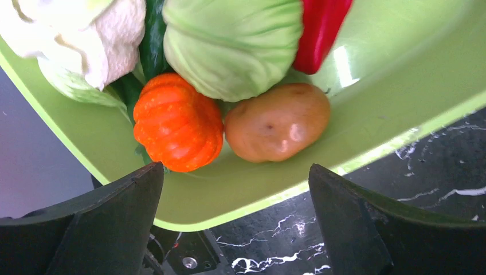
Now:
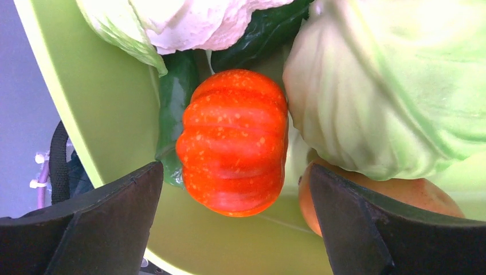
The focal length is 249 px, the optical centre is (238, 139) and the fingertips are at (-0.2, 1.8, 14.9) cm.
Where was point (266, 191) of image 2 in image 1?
[190, 136]
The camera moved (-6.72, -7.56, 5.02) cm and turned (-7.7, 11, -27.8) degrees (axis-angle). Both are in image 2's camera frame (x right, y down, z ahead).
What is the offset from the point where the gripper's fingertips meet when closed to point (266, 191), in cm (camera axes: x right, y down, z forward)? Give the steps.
In image 1: (190, 136)
Lens distortion: small
Corrected for the turn = (190, 136) rotated by (7.7, -11, 27.8) degrees = (154, 67)
Parallax in y = 67 - 191 = -124 px
Pixels from centre = 67 - 139 = -72 px
Depth = (focal length * move down - pixels from centre * move ahead) / parallax = (249 * (-7.56) - (-72) * 5.02) / (-124) = (-1882.44 - (-361.44)) / (-124) = -1521 / (-124) = 12.3 cm
Right of the camera = (x - centre x) * depth / focal length = (266 - 238) * 12.3 / 249 = 1.4 cm
Down from the camera = (y - centre y) * depth / focal length = (191 - 139) * 12.3 / 249 = 2.6 cm
Offset = (right, down, depth) - fingertips = (1.4, 2.6, 12.3) - (-0.2, 1.8, 14.9) = (1.6, 0.8, -2.6) cm
Is that point where the fingertips would close? maybe
